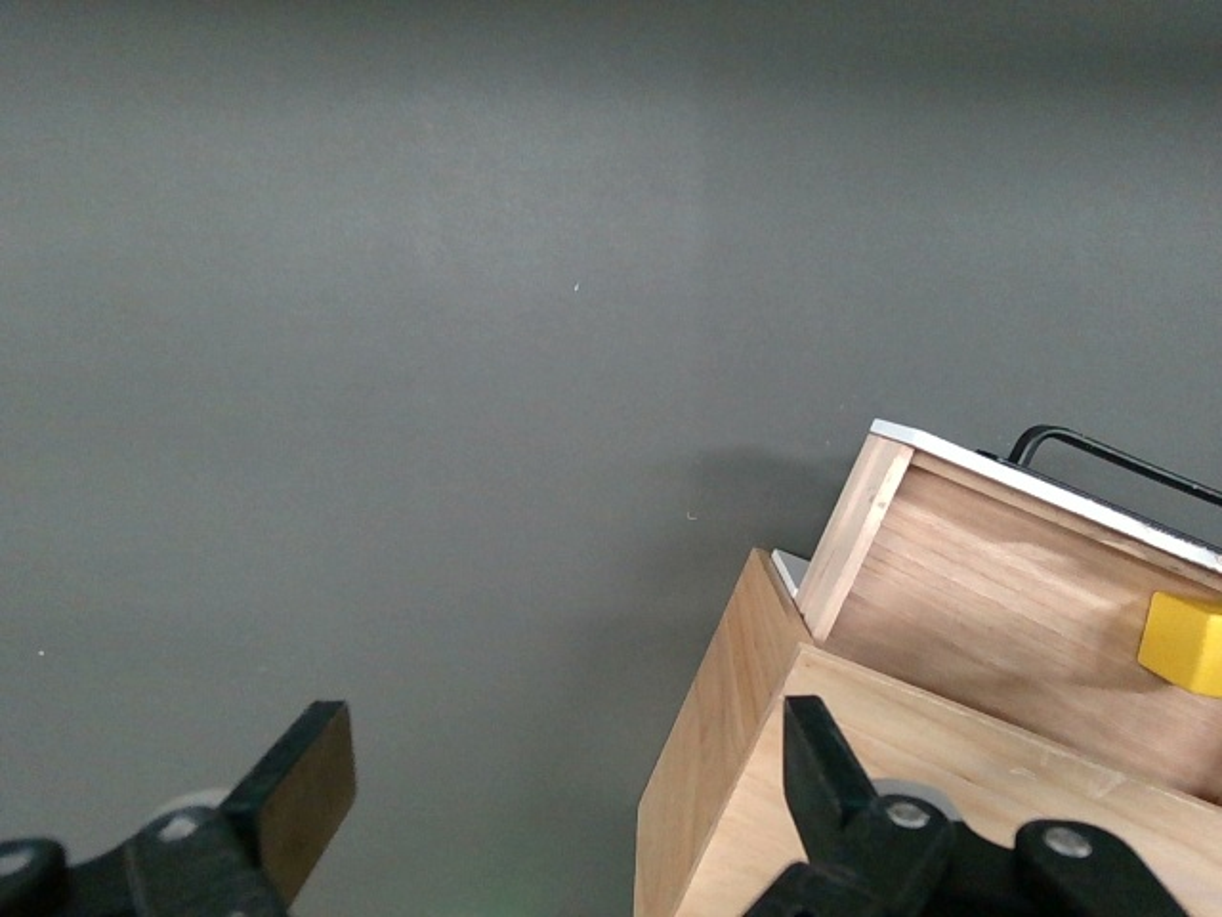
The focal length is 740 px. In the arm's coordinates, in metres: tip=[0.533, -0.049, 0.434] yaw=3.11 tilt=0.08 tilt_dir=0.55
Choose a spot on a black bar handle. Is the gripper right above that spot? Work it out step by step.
Black bar handle: at (1024, 449)
Going straight down, the gripper lands at: (642, 470)
Error right in the image ~ 0.231 m
Error up in the image ~ 0.031 m
Image right, in the arm's axes = (cos(yaw), sin(yaw)) = (cos(3.11), sin(3.11)) = (-1.000, 0.032)
Image up, in the arm's axes = (-sin(yaw), cos(yaw)) = (-0.032, -1.000)
Move = error right * image right + error up * image up = 0.231 * (-1.000, 0.032) + 0.031 * (-0.032, -1.000) = (-0.232, -0.024) m
Target = tip + move = (0.533, -0.049) + (-0.232, -0.024) = (0.301, -0.073) m
Distance to move = sqrt((-0.232)**2 + (-0.024)**2) = 0.233 m
Lined up (within 0.02 m)? 0.233 >= 0.02, so no
